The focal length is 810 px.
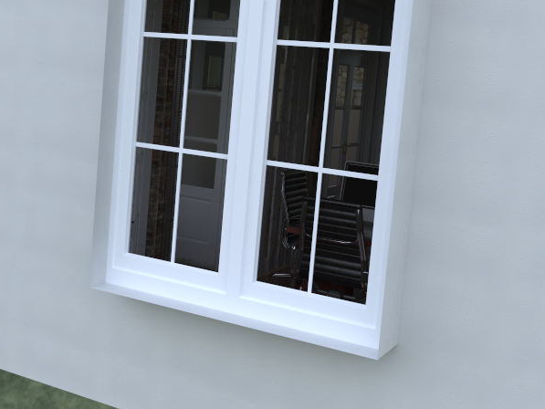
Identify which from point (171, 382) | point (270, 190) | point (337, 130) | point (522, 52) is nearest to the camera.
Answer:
point (522, 52)

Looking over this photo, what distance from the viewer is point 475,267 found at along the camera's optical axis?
11.2 feet

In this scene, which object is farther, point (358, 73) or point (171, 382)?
point (358, 73)

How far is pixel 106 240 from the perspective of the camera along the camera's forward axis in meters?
4.08

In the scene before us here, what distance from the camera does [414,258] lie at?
353 cm

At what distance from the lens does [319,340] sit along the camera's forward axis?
3552 millimetres

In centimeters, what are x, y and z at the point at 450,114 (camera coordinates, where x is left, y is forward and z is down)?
(-74, 339, -38)

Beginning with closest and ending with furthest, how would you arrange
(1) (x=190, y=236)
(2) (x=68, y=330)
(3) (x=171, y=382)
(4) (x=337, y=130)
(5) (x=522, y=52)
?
(5) (x=522, y=52) < (3) (x=171, y=382) < (2) (x=68, y=330) < (1) (x=190, y=236) < (4) (x=337, y=130)

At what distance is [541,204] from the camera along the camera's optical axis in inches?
129

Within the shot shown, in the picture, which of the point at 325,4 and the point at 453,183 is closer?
the point at 453,183

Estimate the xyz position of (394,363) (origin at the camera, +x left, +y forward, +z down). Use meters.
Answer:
(-0.53, 3.62, 0.69)

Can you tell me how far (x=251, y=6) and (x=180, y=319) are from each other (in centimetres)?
160

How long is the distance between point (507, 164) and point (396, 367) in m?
1.01

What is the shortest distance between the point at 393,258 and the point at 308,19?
14.7ft

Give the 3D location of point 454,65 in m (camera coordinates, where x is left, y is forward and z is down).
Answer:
(-0.76, 3.36, -0.58)

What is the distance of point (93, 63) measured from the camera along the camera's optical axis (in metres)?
4.20

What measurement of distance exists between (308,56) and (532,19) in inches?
175

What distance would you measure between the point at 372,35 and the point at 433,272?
5.93 meters

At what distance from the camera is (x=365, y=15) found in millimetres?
8687

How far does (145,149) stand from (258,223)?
2.03 meters

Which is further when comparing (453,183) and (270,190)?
(270,190)

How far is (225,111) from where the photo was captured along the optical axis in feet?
23.5

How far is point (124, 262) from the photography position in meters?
4.08
